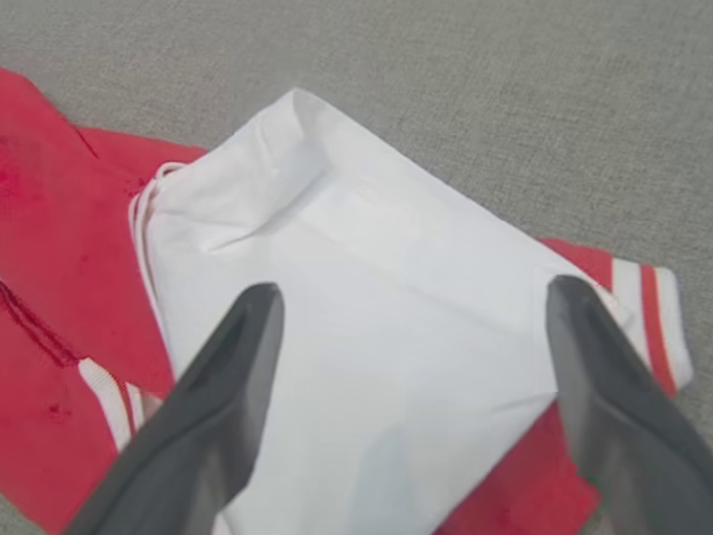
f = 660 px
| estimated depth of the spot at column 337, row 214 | 18.2 centimetres |
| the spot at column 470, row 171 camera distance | 20.7 centimetres |
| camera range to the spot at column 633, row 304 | 15.3 centimetres |
